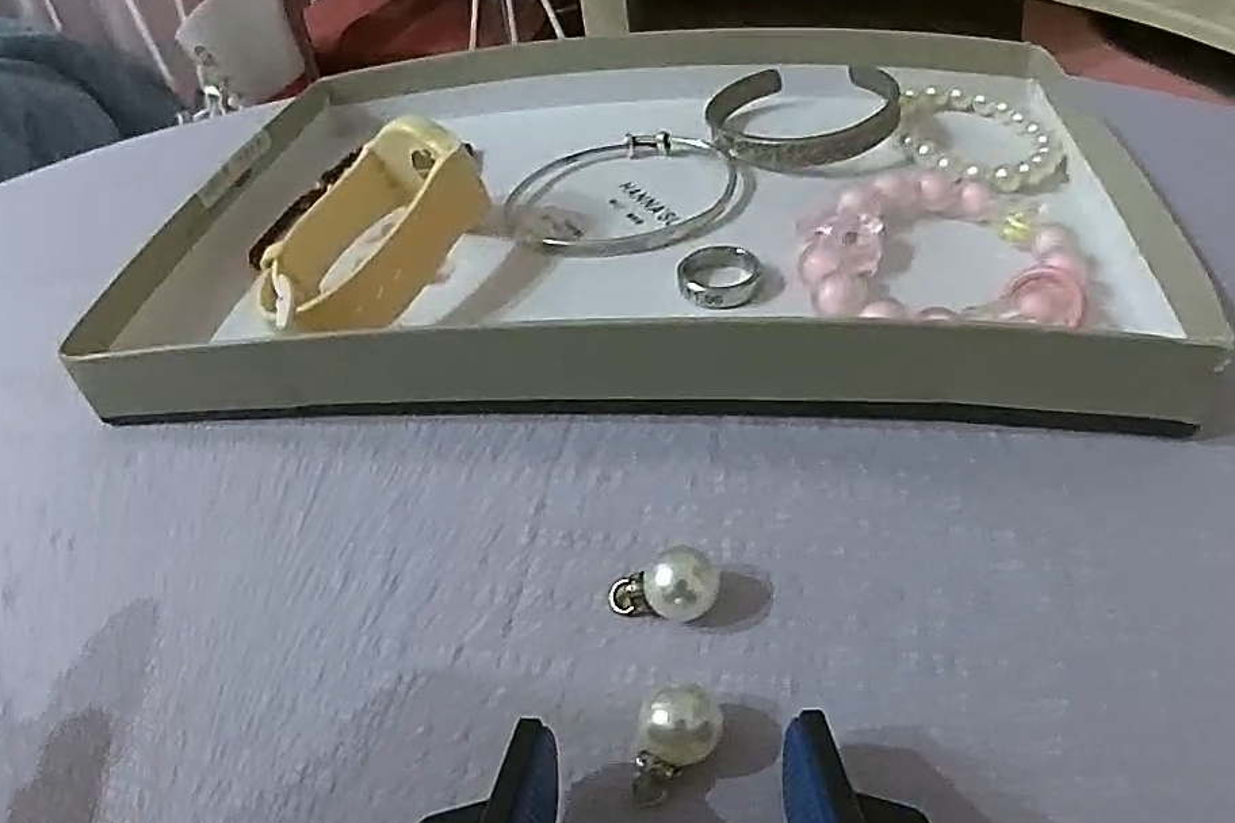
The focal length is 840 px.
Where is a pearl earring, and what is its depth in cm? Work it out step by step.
Pixel: (676, 588)
Endpoints: (632, 617), (712, 563)
Span in pixels = √((712 - 632)² + (617 - 563)²) = 97 px
Actual span ≈ 1.8 cm
Depth = focal length · actual span / span in pixels = 840 · 1.8 / 97 = 15.6 cm
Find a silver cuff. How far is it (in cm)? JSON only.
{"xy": [811, 148], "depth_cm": 23.9}
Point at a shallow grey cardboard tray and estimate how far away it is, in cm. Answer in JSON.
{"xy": [684, 362], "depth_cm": 16.7}
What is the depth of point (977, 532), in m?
0.155
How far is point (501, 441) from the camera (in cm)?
18.2
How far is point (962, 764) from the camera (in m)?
0.126
